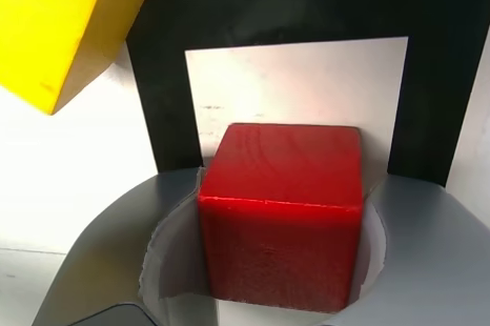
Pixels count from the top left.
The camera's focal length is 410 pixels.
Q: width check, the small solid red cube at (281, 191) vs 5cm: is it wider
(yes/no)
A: no
